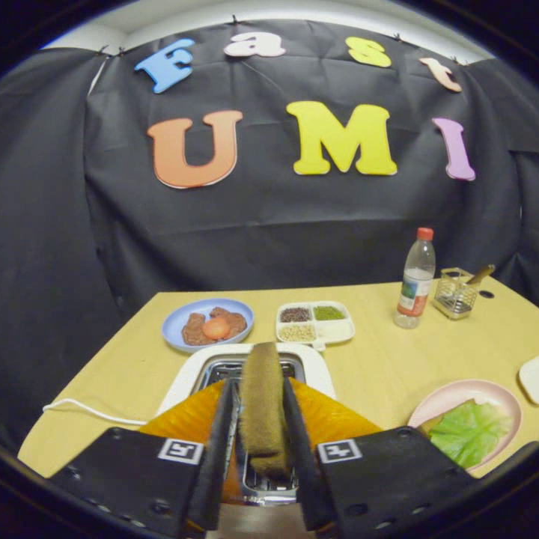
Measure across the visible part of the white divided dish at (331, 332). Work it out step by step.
Real size ~ 16.6 cm
Opposite edges: (275, 326), (354, 326)
Size in pixels = 354 - 275 = 79 px
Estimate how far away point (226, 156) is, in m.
0.683
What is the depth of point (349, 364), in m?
0.370
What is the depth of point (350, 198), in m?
0.722
